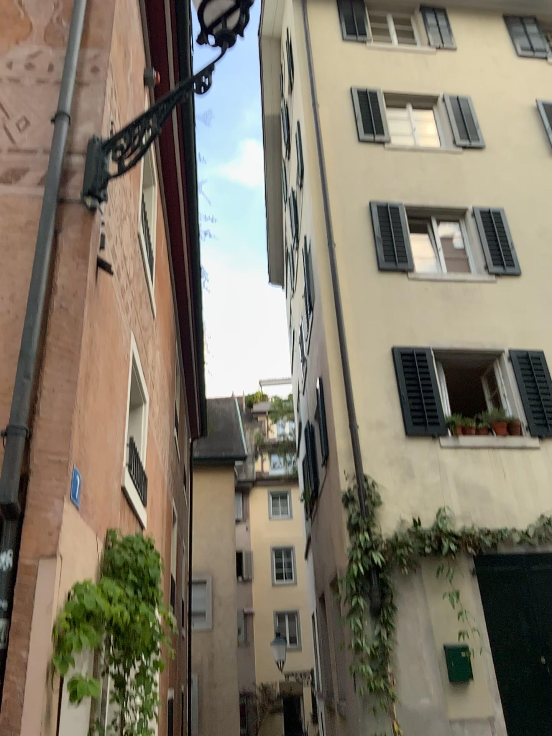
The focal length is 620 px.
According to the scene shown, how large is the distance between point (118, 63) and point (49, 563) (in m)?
3.07

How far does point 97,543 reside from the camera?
11.6ft

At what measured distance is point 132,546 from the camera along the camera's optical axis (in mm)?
3809

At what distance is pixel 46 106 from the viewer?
3654mm

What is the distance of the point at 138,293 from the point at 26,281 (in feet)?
4.15

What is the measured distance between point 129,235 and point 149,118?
1.02 metres

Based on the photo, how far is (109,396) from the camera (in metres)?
3.94

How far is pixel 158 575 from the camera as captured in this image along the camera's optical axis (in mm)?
3986

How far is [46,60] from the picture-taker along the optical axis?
12.5 feet

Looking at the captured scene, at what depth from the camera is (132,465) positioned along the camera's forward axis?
407 cm

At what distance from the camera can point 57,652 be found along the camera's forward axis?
2.74 meters

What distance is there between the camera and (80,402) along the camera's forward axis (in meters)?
2.99

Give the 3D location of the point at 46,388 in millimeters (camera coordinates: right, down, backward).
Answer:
(-1033, 99, -2760)

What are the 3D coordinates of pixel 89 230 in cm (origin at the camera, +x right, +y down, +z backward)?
(-102, -73, -334)

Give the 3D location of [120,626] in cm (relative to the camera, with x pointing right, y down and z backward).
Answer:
(-83, 138, -326)
